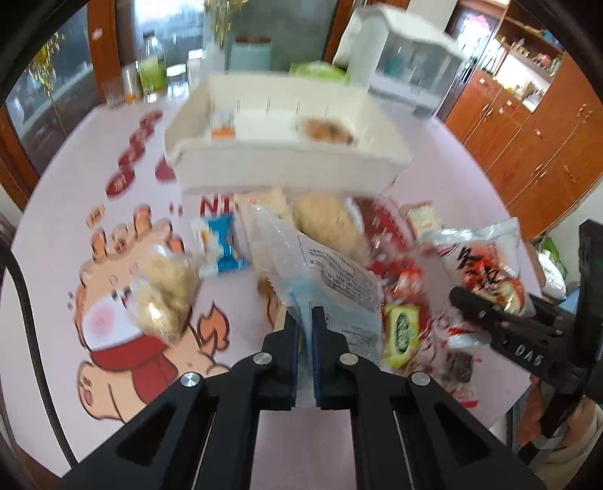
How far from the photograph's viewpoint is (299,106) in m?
0.405

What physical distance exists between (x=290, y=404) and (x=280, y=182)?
0.903 ft

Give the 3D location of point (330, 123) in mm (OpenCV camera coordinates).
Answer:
(52, -225, 347)

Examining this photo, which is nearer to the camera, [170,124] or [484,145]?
[170,124]

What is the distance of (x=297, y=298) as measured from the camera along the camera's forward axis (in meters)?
0.110

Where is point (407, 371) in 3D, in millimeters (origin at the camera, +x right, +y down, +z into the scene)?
(125, 133, 223)

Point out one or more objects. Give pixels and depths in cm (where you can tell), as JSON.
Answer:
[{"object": "wrapped puffed cake", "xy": [165, 286], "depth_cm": 19.8}, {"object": "printed label", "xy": [331, 271], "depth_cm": 13.9}, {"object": "blue-and-white packet", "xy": [221, 244], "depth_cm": 23.1}, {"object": "white divided tray", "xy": [286, 166], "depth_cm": 26.8}, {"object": "green-labelled sweet", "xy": [401, 331], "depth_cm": 22.8}, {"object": "pink table", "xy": [67, 233]}]

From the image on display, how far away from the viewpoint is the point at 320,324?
9.9cm

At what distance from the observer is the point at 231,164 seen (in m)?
0.257

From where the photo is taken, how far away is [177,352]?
0.643ft

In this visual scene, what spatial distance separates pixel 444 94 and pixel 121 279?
804 millimetres

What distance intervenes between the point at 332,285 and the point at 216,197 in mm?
223

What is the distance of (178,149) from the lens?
0.714 feet

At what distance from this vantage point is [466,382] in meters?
0.222

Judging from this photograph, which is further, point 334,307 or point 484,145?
point 484,145

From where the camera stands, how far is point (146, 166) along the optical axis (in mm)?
300

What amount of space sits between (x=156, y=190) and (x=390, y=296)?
1.125 ft

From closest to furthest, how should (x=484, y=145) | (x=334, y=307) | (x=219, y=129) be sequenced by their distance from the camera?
1. (x=334, y=307)
2. (x=219, y=129)
3. (x=484, y=145)
